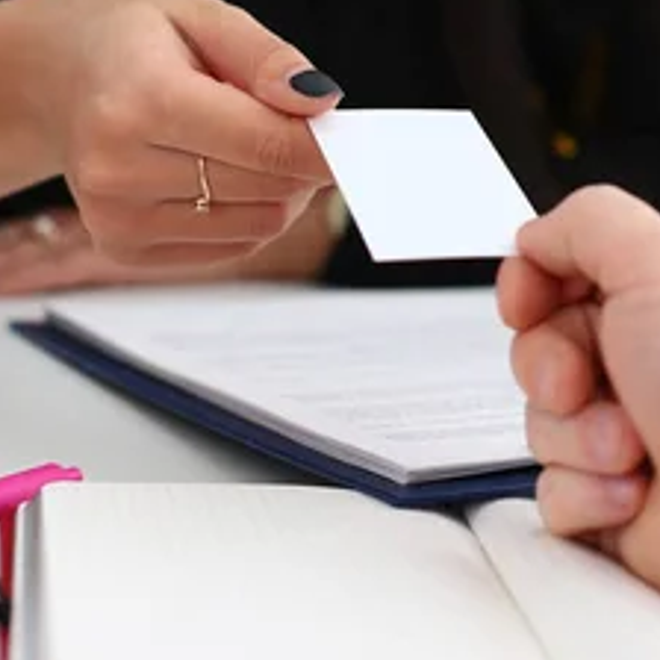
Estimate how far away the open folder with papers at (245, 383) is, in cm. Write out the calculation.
Opposite edges: (13, 328), (506, 338)
Real span ≈ 19.5 cm
Apparent span = √((506 − 13)² + (338 − 328)²) = 493 px
Focal length ≈ 2210 px
Depth = focal length × real span ÷ apparent span = 2210 × 19.5 ÷ 493 = 87.4 cm
